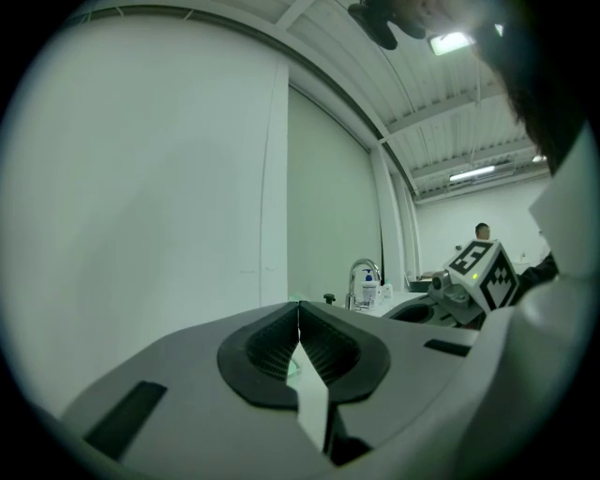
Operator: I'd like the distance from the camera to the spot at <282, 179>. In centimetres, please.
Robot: I'd estimate 49.1 centimetres.
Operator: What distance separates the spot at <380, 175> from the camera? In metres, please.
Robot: 1.649 metres or so.
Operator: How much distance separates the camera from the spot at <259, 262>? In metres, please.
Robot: 0.398 metres.
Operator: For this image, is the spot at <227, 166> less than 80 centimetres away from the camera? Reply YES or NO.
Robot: YES.
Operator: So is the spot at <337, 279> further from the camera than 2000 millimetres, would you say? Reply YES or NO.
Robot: NO.
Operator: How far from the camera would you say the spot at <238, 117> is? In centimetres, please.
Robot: Depth: 40.3 centimetres.
